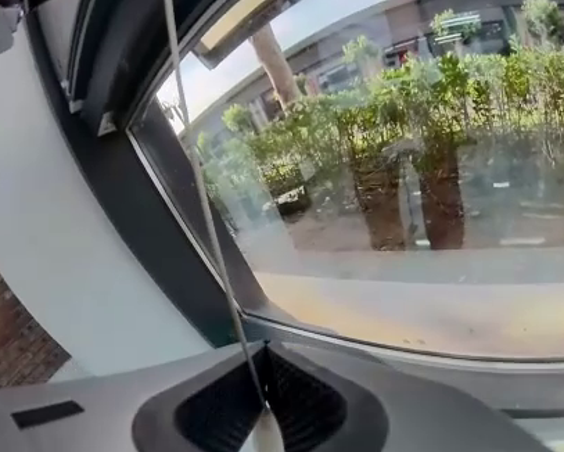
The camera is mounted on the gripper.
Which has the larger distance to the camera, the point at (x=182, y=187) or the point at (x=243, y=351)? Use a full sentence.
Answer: Of the pair the point at (x=182, y=187) and the point at (x=243, y=351), the one farther out is the point at (x=182, y=187).
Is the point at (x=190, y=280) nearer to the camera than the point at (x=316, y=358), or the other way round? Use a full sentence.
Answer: From the camera's viewpoint, the closer of the point at (x=316, y=358) and the point at (x=190, y=280) is the point at (x=316, y=358).
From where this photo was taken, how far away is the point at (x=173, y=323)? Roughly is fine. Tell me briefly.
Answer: The depth of the point at (x=173, y=323) is 46 cm.
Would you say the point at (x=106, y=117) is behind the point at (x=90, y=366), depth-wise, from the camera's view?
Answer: no
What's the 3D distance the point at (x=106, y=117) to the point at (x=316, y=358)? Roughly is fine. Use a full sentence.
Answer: The real-world distance between the point at (x=106, y=117) and the point at (x=316, y=358) is approximately 44 cm.
